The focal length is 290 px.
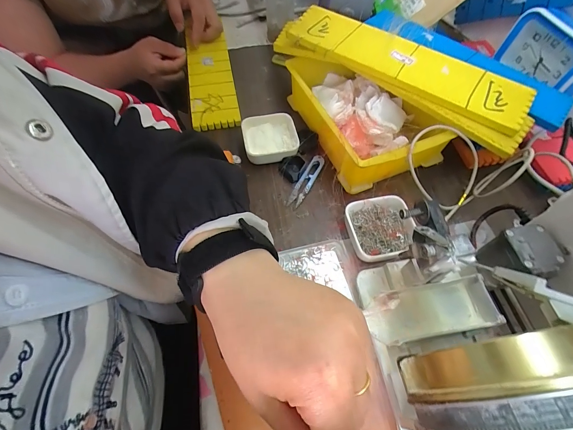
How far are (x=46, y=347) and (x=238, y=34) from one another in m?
0.71

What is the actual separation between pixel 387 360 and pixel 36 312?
302 mm

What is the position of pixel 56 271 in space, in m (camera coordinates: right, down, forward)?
(-0.165, 0.041, 0.209)

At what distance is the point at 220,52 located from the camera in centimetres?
59.2

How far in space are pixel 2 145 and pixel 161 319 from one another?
0.27 metres

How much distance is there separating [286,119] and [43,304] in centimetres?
38.8

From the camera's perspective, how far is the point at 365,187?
16.91 inches

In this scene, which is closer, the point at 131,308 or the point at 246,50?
the point at 131,308

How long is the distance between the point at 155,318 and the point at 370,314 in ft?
0.86

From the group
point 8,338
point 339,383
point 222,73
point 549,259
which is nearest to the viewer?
point 339,383

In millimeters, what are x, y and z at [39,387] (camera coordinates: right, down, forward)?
(-159, 111, 186)

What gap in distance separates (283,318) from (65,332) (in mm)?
162

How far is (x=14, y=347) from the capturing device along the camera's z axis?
0.573ft

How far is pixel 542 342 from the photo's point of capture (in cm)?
14.9

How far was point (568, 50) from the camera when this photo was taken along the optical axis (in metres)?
0.43

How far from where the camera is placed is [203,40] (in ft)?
2.02

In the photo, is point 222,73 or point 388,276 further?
point 222,73

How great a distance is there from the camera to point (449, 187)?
17.14 inches

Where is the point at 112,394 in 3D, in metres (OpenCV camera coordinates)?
(-0.146, 0.151, 0.245)

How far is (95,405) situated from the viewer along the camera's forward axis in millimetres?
218

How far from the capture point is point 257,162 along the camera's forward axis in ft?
1.48

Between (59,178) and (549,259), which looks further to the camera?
(549,259)

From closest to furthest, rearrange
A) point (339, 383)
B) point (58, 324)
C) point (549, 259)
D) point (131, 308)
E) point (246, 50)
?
1. point (339, 383)
2. point (58, 324)
3. point (549, 259)
4. point (131, 308)
5. point (246, 50)
